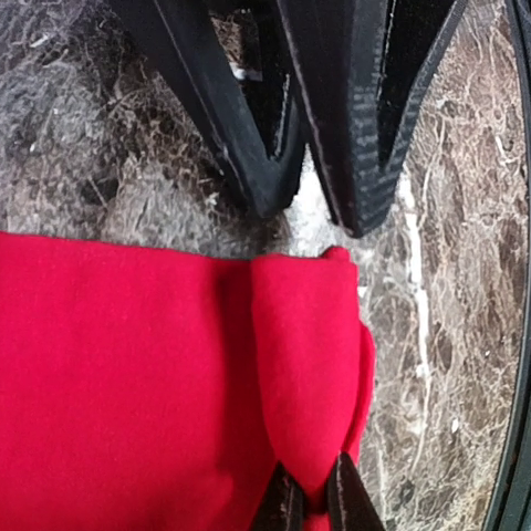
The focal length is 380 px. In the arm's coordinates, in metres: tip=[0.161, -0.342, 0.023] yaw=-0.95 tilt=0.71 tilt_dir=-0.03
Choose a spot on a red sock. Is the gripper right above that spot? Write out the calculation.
Red sock: at (127, 376)
Going straight down, the gripper lands at: (295, 452)
Offset right in the picture ≈ -0.044 m
Offset up in the picture ≈ 0.026 m
Picture right, in the arm's axes = (cos(yaw), sin(yaw)) = (cos(-0.95), sin(-0.95)) = (0.582, -0.813)
Picture up, in the arm's axes = (-sin(yaw), cos(yaw)) = (0.813, 0.582)
Move = offset right × picture right + offset up × picture up = -0.044 × (0.582, -0.813) + 0.026 × (0.813, 0.582) = (-0.004, 0.051) m
Target = tip + move = (0.161, -0.342) + (-0.004, 0.051) = (0.157, -0.291) m
Distance to move = √((-0.004)² + 0.051²) = 0.051 m
Lined up (within 0.02 m)? 0.051 ≥ 0.02, so no
